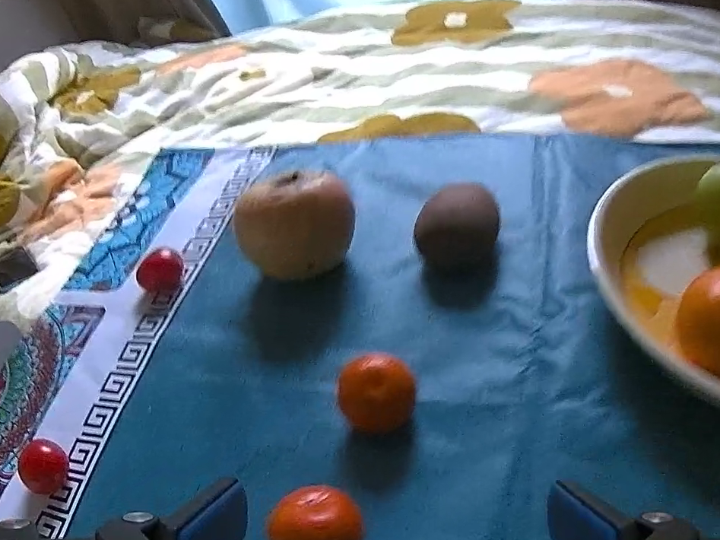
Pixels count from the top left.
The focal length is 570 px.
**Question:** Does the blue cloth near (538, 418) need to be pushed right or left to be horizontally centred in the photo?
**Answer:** left

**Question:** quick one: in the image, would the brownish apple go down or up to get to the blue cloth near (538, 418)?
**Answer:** down

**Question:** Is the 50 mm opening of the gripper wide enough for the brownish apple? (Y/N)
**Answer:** N

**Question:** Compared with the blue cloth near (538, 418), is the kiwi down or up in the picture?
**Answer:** up

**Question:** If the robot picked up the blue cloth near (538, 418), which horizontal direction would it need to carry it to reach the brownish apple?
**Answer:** left

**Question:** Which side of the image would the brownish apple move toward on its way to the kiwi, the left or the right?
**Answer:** right

